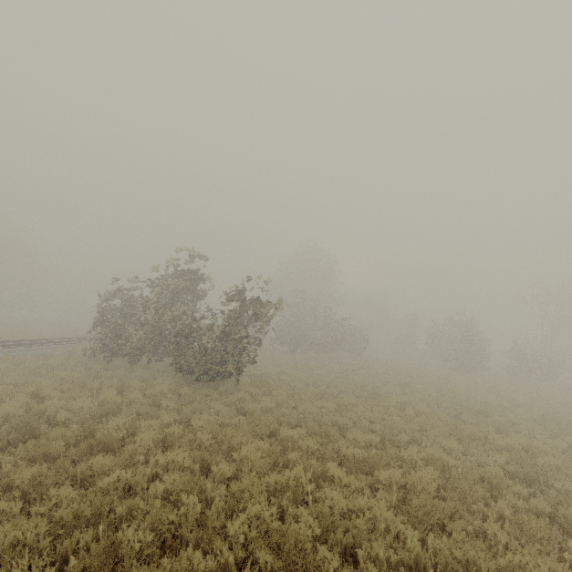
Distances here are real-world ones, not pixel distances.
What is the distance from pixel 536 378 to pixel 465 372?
23.4 ft

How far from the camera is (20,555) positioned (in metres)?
3.74

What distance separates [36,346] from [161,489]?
19956mm

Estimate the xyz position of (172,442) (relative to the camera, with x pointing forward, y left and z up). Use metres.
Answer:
(7.58, 2.93, -4.08)

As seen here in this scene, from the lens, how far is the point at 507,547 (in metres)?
4.98

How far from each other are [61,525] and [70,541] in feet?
2.06

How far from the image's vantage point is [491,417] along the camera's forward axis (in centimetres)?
1360

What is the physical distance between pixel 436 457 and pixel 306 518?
4.82m

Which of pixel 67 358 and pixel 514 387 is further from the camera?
pixel 514 387

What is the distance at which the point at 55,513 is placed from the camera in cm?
439

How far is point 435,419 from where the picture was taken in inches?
465

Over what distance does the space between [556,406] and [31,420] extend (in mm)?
24180

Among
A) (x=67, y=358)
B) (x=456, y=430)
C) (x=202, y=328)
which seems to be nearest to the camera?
(x=456, y=430)

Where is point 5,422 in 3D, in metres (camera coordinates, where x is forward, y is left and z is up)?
(7.52, 7.21, -3.53)

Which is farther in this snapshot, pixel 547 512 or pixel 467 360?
pixel 467 360

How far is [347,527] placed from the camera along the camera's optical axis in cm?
506

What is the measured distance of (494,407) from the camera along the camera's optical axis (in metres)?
14.6

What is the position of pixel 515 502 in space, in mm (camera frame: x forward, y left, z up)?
(6245, -4918, -4636)

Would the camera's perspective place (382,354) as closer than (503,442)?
No

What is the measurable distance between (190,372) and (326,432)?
8.22 meters

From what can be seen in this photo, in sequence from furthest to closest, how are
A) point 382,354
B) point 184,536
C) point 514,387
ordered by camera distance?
1. point 382,354
2. point 514,387
3. point 184,536

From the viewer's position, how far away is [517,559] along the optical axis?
4184 millimetres
